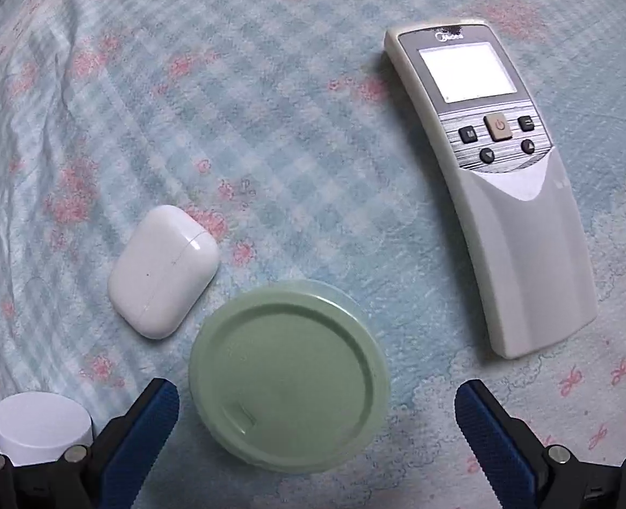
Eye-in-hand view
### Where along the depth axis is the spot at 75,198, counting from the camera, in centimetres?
around 15.5 cm

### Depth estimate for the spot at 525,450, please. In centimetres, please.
around 5.9 cm

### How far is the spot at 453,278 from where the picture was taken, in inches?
around 5.1 in

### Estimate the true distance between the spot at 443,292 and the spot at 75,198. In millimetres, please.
around 202 mm

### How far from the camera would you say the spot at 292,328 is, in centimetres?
around 10.1 cm

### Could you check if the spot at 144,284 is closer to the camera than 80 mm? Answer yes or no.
no

